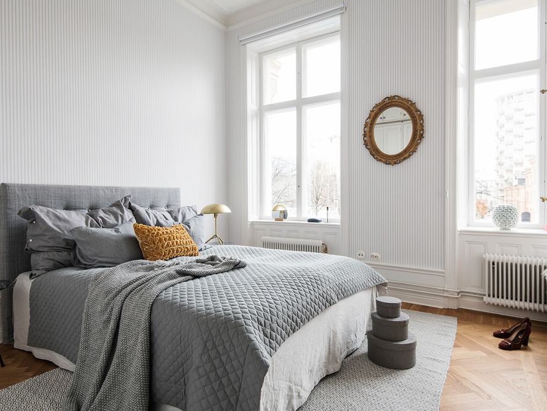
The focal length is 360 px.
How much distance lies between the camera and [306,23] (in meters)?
3.96

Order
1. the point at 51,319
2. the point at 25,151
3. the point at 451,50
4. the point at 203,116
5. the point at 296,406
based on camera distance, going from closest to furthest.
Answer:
the point at 296,406 < the point at 51,319 < the point at 25,151 < the point at 451,50 < the point at 203,116

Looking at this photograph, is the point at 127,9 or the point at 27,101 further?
the point at 127,9

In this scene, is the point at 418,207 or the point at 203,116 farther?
the point at 203,116

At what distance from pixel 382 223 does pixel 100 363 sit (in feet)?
9.15

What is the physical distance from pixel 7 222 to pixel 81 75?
134cm

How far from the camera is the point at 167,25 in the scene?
3.72m

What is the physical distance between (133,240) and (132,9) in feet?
7.56

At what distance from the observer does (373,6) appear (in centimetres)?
357

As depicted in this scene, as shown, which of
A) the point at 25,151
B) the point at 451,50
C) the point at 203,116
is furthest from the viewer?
the point at 203,116

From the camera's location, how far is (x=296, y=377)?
1657 millimetres

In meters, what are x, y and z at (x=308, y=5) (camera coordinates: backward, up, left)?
(-3.96, 2.21, -0.39)

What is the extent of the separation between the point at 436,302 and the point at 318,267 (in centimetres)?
173

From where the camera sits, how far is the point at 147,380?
1481 millimetres

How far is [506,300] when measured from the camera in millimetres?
3042

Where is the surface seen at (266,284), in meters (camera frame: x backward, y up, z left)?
(-1.80, -0.40, 0.04)

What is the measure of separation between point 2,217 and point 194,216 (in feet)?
4.65

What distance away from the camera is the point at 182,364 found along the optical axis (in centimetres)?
143

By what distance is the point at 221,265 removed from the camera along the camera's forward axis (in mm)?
2151

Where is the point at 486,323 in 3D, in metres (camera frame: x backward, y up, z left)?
(-2.92, -0.95, -1.72)

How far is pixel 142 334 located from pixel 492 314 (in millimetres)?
2967

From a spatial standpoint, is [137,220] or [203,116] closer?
[137,220]

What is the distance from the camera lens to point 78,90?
2.92m
